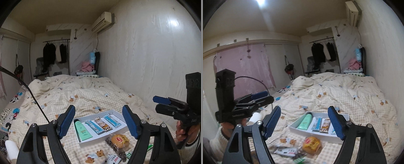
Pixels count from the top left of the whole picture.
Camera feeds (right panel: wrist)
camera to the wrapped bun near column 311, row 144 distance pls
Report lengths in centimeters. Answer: 20.2 cm.
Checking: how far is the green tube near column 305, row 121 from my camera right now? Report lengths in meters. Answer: 0.405 m.
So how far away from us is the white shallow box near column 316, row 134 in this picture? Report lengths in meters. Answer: 0.260 m.
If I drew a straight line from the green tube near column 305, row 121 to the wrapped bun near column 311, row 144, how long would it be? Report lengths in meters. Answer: 0.204 m.
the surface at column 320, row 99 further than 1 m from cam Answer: No.
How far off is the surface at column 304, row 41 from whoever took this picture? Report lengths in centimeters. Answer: 269.7 cm.
